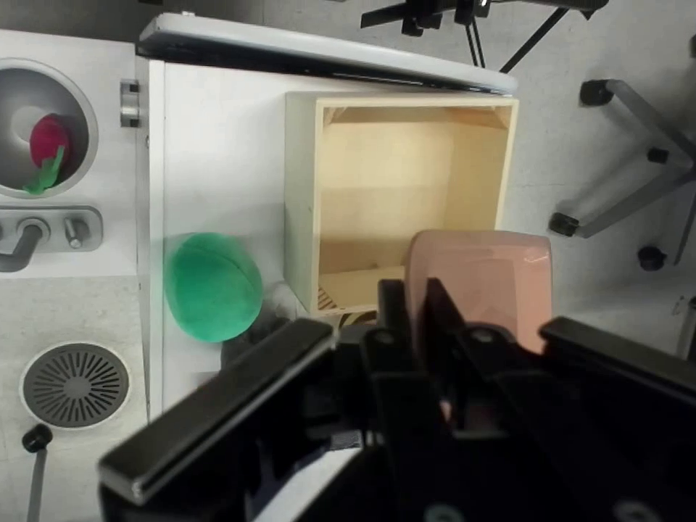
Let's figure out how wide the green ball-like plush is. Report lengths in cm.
6 centimetres.
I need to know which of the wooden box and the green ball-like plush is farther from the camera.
The wooden box.
